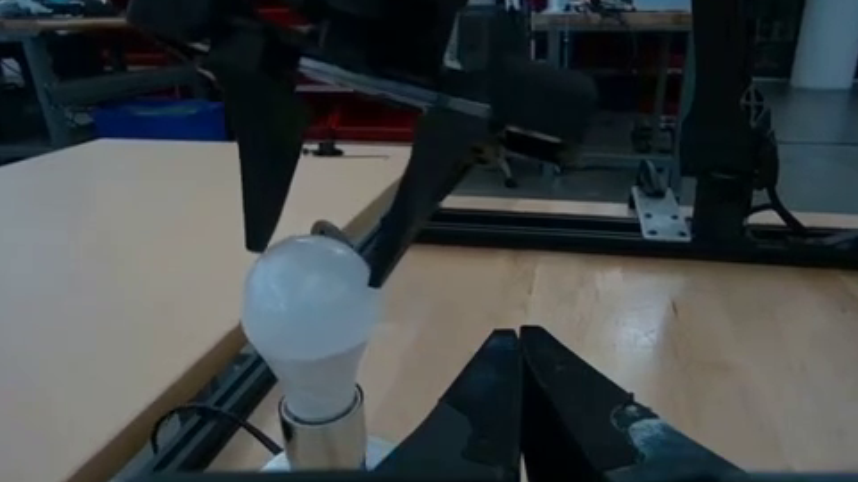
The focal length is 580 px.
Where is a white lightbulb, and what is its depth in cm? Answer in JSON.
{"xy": [311, 307], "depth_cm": 25.3}
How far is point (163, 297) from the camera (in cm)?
53.8
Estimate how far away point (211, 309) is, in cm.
51.4
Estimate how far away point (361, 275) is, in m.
0.269
